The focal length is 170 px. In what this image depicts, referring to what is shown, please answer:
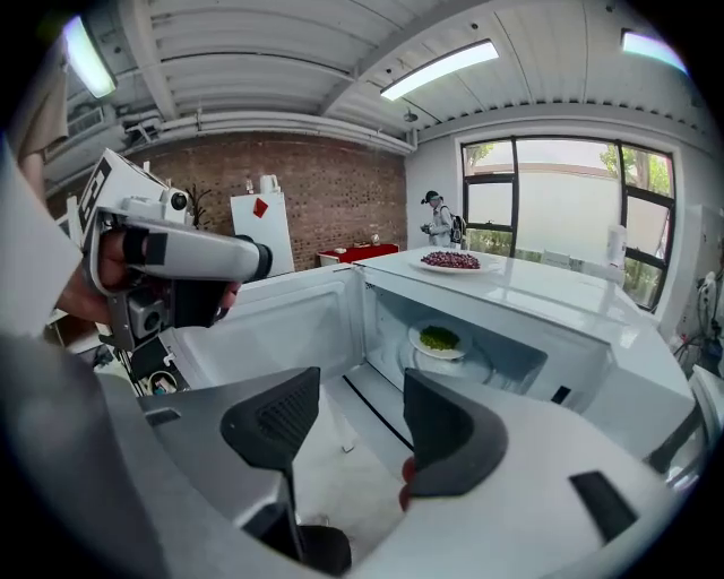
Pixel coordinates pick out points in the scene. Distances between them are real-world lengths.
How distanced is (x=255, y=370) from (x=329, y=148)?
3071mm

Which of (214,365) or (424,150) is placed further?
(424,150)

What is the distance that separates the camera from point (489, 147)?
6.665 ft

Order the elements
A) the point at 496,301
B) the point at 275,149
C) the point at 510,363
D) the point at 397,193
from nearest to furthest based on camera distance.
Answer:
the point at 496,301 < the point at 510,363 < the point at 275,149 < the point at 397,193

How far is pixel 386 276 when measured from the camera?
270 mm

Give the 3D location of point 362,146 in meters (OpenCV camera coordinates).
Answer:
(0.013, -2.499, 2.523)

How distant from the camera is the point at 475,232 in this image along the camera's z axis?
9.099ft

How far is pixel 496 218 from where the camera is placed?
2.389 meters

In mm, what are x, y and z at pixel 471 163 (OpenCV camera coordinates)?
(1990, -2266, 2396)

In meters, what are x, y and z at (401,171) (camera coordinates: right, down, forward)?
(0.817, -2.431, 3.127)

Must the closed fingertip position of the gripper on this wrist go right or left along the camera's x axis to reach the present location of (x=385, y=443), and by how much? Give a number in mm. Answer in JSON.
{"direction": "right", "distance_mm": 47}

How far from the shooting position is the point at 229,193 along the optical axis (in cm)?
166.9

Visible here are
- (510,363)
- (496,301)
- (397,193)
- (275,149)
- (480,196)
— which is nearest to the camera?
(496,301)

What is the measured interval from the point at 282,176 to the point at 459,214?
2.956m

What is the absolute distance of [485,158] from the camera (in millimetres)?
2162

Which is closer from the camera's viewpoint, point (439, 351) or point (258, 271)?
point (258, 271)

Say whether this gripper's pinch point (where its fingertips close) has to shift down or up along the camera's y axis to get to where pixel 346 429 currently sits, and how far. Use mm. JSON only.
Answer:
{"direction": "down", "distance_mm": 202}

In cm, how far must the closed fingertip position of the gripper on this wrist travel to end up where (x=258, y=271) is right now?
9.4

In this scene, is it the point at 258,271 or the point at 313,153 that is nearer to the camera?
the point at 258,271

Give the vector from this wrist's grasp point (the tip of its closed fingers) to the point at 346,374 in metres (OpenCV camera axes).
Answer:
(-0.028, 0.148, 0.262)

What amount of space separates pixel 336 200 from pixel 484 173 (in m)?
2.635

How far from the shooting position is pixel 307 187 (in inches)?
87.73

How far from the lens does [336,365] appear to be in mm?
351

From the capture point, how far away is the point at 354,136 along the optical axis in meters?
2.161

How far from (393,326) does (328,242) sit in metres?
2.494

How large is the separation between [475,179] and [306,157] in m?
2.879

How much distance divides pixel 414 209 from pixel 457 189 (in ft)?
3.241
